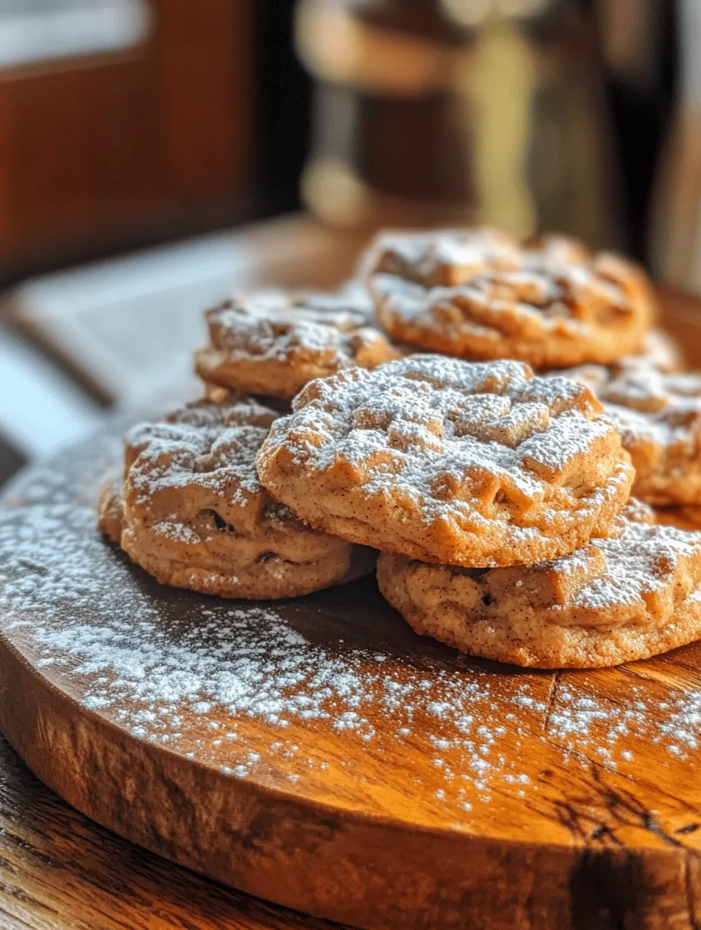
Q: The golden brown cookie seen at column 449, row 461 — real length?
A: 75mm
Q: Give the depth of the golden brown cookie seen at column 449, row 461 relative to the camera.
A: 353mm
